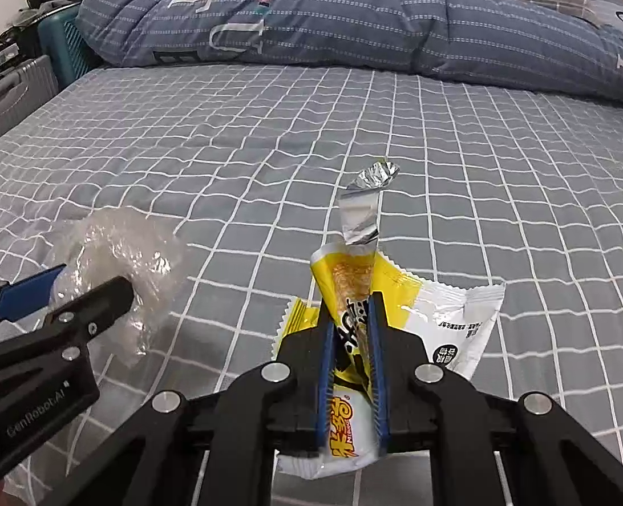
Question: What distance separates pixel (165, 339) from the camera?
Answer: 10.0 inches.

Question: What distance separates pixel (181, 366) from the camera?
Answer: 9.3 inches.

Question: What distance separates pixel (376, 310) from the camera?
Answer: 4.1 inches.

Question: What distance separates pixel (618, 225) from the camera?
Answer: 11.6 inches.

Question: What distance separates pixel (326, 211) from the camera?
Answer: 13.6 inches.

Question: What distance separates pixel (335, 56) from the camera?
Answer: 26.3 inches.

